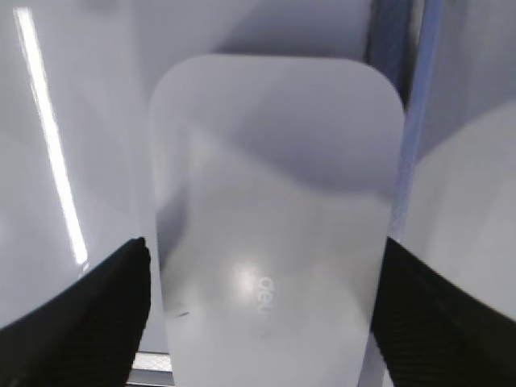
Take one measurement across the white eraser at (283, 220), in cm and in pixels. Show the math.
True size ≈ 6.1 cm
Edge pixels: (157, 220), (389, 220)
Apparent size = 389 - 157 = 232 px
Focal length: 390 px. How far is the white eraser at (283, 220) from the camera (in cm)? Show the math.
Depth = focal length · true size / apparent size = 390 · 6.1 / 232 = 10.3 cm
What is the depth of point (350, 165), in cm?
9.5
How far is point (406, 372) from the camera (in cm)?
9.3
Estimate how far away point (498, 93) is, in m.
0.12
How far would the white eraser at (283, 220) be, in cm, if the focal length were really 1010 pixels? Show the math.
Depth = focal length · true size / apparent size = 1010 · 6.1 / 232 = 26.6 cm
